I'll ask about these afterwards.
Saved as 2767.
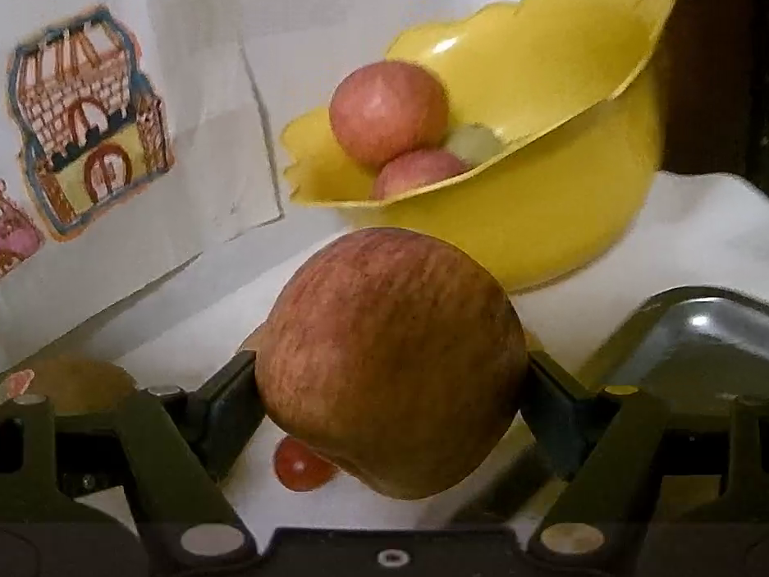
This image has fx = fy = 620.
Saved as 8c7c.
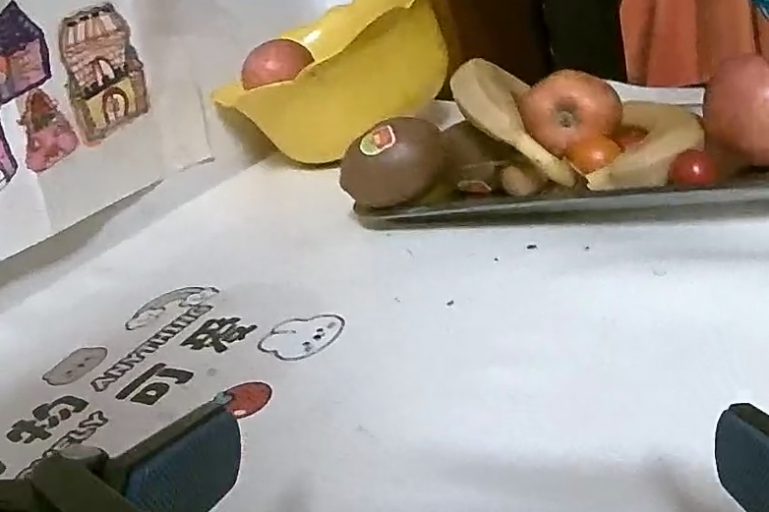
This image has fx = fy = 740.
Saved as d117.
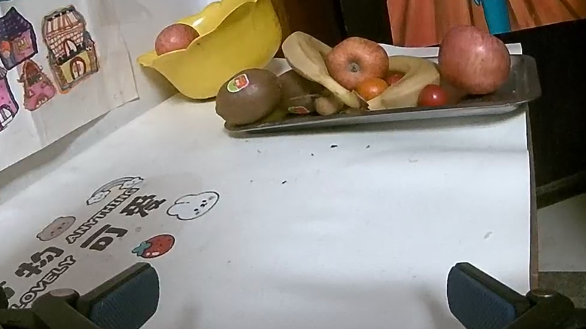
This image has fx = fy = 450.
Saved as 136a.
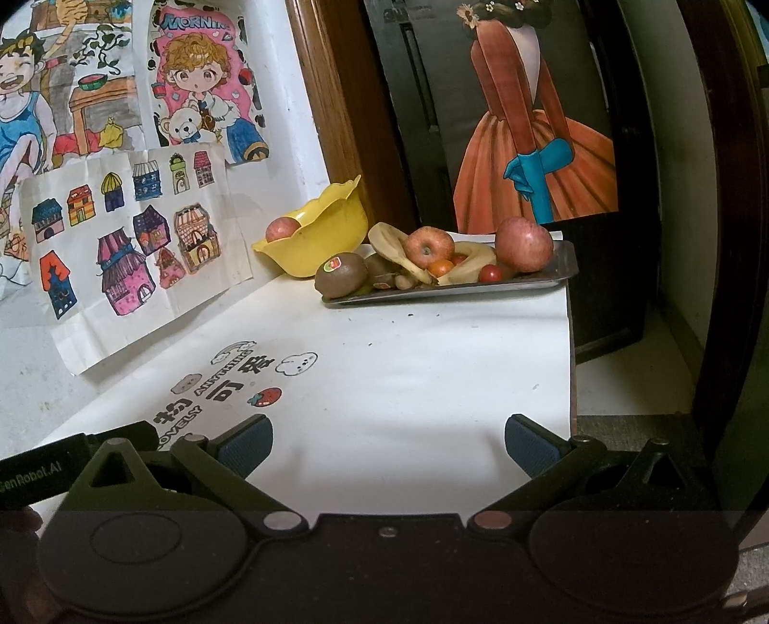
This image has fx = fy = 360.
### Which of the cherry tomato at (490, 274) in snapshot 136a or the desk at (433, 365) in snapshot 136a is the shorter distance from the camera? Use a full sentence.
Between the desk at (433, 365) in snapshot 136a and the cherry tomato at (490, 274) in snapshot 136a, the nearer to the camera turns out to be the desk.

